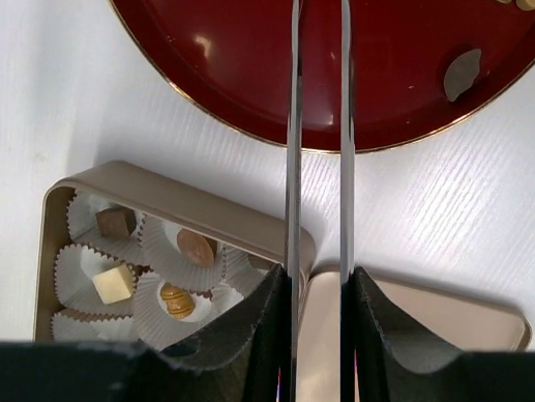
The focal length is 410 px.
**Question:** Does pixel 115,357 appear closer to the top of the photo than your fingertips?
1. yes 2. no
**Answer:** 2.

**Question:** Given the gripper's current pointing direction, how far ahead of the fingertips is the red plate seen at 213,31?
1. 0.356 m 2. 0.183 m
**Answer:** 2.

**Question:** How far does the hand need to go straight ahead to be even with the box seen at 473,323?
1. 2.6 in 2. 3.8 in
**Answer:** 1.

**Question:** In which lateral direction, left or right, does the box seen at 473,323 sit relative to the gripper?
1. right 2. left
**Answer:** 1.

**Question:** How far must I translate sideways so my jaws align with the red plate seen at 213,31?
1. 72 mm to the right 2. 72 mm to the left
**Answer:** 2.

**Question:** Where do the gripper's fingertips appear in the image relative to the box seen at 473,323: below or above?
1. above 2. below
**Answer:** 1.

